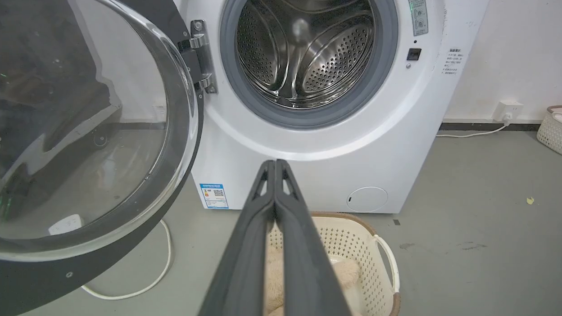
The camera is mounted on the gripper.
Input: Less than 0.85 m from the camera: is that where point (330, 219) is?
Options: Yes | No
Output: Yes
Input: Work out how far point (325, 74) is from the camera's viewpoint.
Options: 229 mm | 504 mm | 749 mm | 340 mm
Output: 749 mm
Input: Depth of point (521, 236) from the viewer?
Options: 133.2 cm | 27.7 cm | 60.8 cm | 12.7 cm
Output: 60.8 cm
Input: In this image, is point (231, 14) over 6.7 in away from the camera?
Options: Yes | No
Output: Yes
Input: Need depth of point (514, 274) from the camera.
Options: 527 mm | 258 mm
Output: 527 mm
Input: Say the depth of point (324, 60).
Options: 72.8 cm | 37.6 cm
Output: 72.8 cm
